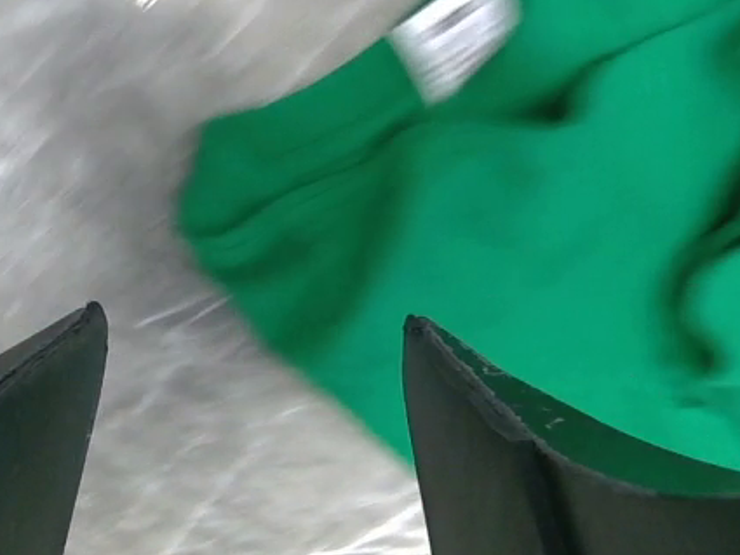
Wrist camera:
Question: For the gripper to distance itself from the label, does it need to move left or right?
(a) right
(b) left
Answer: b

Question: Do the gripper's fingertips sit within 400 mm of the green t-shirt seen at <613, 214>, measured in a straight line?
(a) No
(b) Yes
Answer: b

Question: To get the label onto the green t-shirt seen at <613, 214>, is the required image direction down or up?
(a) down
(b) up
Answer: a

